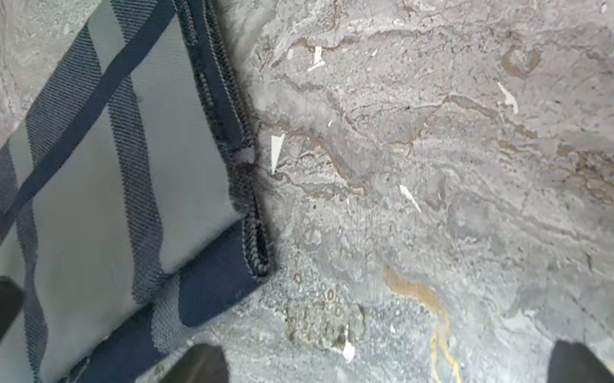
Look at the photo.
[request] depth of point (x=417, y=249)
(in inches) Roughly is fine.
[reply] Maybe 8 inches.
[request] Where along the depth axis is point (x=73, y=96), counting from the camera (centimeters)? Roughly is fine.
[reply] Estimated at 41 centimeters.
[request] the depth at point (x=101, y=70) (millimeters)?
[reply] I'd say 374 millimeters.
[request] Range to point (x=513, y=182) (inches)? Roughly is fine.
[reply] I'd estimate 7 inches.
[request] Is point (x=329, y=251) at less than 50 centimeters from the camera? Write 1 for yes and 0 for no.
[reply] 1
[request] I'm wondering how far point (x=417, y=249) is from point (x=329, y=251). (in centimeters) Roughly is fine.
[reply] Best guess: 5 centimeters.
